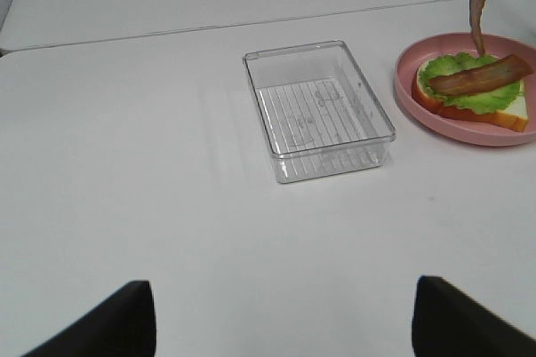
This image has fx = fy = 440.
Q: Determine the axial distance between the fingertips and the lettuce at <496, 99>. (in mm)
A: 345
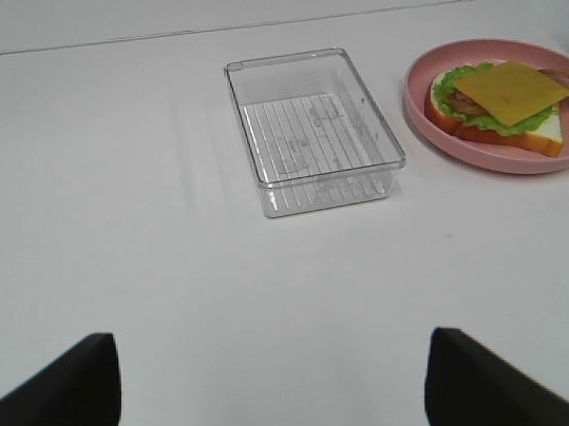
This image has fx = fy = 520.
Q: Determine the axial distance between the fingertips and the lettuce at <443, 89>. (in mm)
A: 385
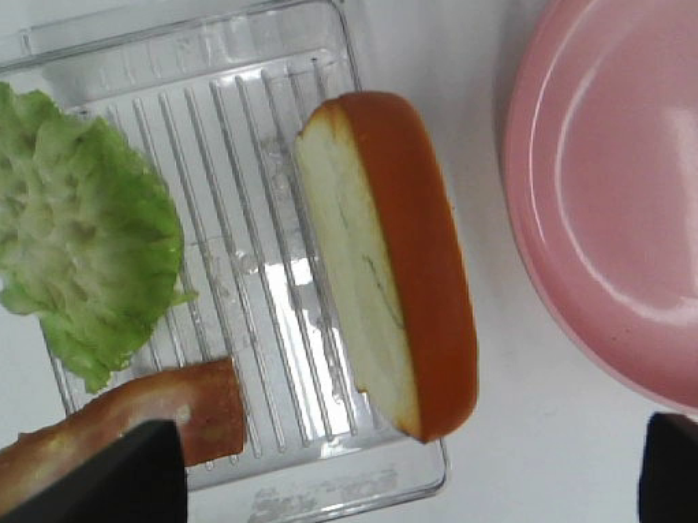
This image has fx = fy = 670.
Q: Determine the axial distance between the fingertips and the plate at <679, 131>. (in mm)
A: 186
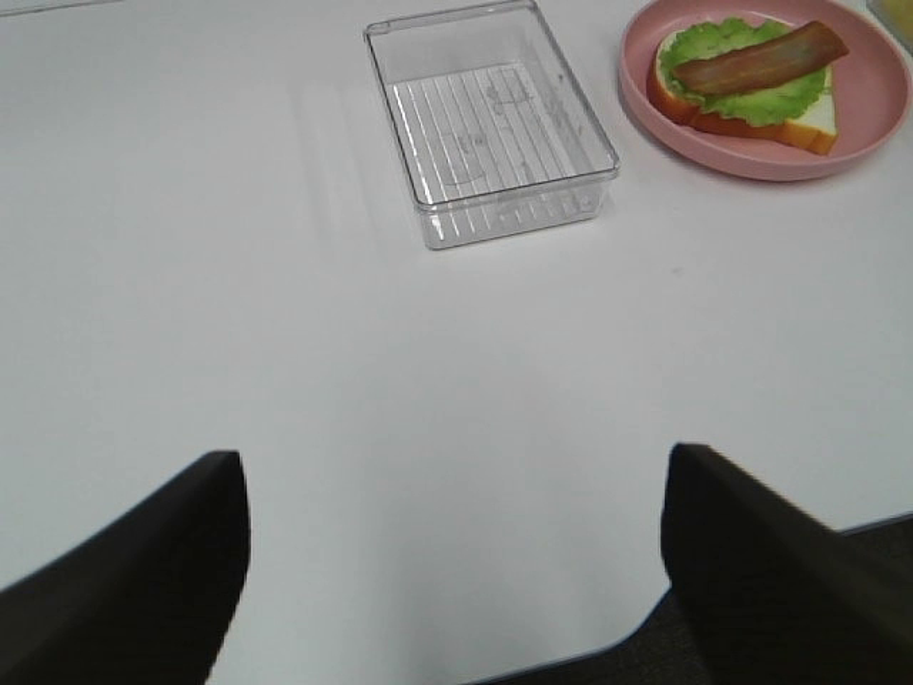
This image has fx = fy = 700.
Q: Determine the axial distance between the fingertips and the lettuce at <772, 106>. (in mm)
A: 333
